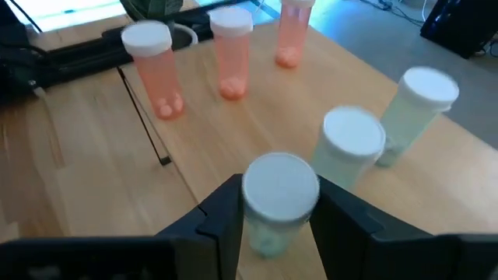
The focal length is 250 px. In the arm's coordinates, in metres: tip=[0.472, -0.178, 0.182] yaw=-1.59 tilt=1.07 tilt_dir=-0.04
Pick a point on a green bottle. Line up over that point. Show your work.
Green bottle: pixel (278, 200)
Spot straight below the gripper: (278, 183)
Error right in the image ≈ -0.003 m
Error up in the image ≈ -0.017 m
Image right, in the arm's axes = (cos(yaw), sin(yaw)) = (cos(-1.59), sin(-1.59)) = (-0.019, -1.000)
Image up, in the arm's axes = (-sin(yaw), cos(yaw)) = (1.000, -0.019)
Move = error right × image right + error up × image up = -0.003 × (-0.019, -1.000) + (-0.017) × (1.000, -0.019) = (-0.017, 0.003) m
New position = tip + move = (0.472, -0.178) + (-0.017, 0.003) = (0.455, -0.175) m
Distance to move = √((-0.017)² + 0.003²) = 0.017 m
Lined up to begin with (within 0.02 m)? 0.017 < 0.02, so yes
